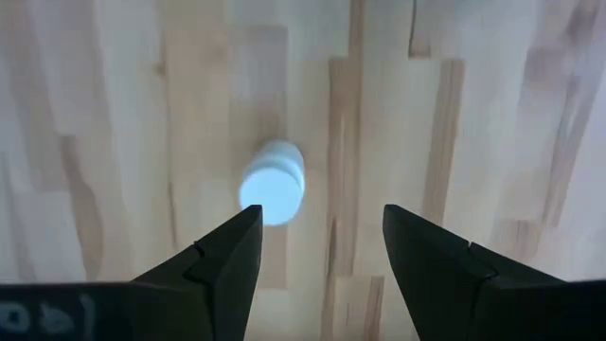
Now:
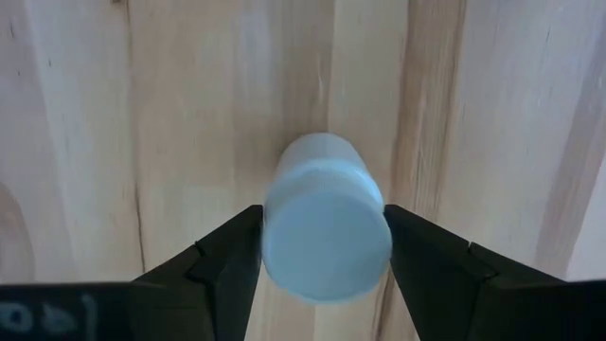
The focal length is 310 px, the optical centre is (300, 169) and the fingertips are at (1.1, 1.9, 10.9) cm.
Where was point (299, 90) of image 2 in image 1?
[268, 117]
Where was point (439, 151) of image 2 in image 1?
[355, 155]
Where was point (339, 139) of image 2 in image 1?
[291, 146]
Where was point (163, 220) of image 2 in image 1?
[186, 202]
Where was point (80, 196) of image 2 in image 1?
[135, 189]
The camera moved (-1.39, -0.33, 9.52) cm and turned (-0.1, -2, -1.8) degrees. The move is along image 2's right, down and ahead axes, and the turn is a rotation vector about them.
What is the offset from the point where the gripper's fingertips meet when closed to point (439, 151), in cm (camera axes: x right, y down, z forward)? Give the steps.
Same point in image 1: (355, 155)
Lens distortion: small
With the camera's turn undone = (355, 155) rotated by (0.1, 2, 1.8) degrees = (367, 156)
Shift in x = 367 - 439 = -72 px
Pixels from centre = 367 - 300 = 67 px
Depth = (focal length * move right - pixels from centre * move ahead) / shift = (310 * (-1.39) - 67 * 9.52) / (-72) = (-430.9 - 637.84) / (-72) = -1068.74 / (-72) = 14.8 cm
Right of the camera = (x - centre x) * depth / focal length = (439 - 300) * 14.8 / 310 = 6.6 cm
Down from the camera = (y - centre y) * depth / focal length = (151 - 169) * 14.8 / 310 = -0.9 cm
Offset = (right, down, depth) - fingertips = (6.6, -0.9, 14.8) - (1.1, 1.9, 10.9) = (5.5, -2.8, 3.9) cm
Is that point where the fingertips would close? no
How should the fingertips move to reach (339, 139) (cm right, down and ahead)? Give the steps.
Same point in image 1: (291, 146)
Lens distortion: small
With the camera's turn undone = (291, 146) rotated by (0.1, 2, 1.8) degrees = (303, 145)
Shift in x = 303 - 339 = -36 px
Pixels from centre = 303 - 300 = 3 px
Depth = (focal length * move right - pixels from centre * move ahead) / shift = (310 * (-1.39) - 3 * 9.52) / (-36) = (-430.9 - 28.56) / (-36) = -459.46 / (-36) = 12.8 cm
Right of the camera = (x - centre x) * depth / focal length = (339 - 300) * 12.8 / 310 = 1.6 cm
Down from the camera = (y - centre y) * depth / focal length = (139 - 169) * 12.8 / 310 = -1.2 cm
Offset = (right, down, depth) - fingertips = (1.6, -1.2, 12.8) - (1.1, 1.9, 10.9) = (0.5, -3.1, 1.9) cm
Is that point where the fingertips would close? no
